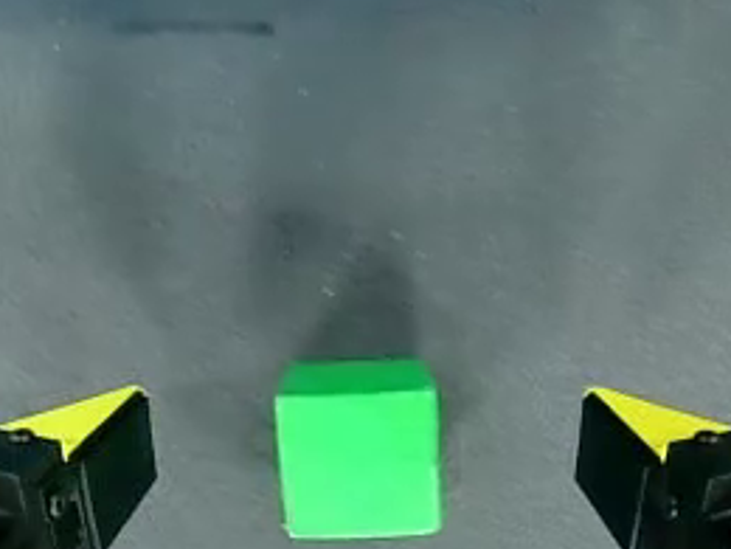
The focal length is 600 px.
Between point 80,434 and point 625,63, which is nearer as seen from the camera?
point 80,434

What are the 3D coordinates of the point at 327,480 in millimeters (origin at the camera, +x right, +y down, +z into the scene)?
(-7, 36, 101)

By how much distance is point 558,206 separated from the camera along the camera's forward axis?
0.413ft

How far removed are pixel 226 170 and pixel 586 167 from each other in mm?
80

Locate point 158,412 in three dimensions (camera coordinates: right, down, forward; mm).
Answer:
(-48, 33, 131)

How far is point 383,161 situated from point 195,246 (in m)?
0.04

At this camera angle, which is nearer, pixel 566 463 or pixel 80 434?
pixel 80 434

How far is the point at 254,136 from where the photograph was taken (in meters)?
0.13

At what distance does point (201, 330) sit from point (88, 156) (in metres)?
0.05

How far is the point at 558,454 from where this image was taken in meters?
0.13

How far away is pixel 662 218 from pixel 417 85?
0.06 metres

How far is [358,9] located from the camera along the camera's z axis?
0.12 meters

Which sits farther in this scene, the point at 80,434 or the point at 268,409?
the point at 268,409

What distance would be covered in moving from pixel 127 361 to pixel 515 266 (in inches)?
3.55

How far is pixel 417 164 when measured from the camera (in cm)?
12.6

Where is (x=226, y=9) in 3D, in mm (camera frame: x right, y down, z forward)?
(-33, -60, 124)

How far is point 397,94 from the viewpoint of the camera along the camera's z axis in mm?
125

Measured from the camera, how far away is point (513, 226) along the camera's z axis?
4.97 inches

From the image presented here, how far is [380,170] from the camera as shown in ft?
0.41

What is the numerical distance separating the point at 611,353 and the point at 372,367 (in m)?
0.05

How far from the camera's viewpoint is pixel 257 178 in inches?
4.99
